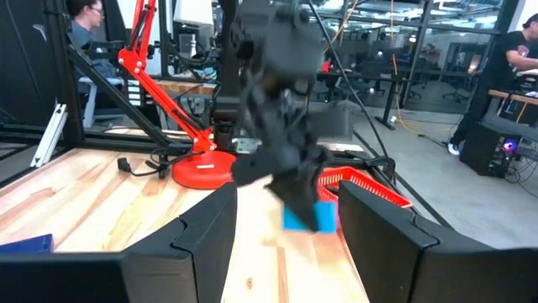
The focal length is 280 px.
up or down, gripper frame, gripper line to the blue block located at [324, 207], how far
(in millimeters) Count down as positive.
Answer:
+121
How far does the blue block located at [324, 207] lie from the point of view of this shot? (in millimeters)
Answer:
322
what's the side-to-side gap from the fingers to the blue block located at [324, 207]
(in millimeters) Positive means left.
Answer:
-56
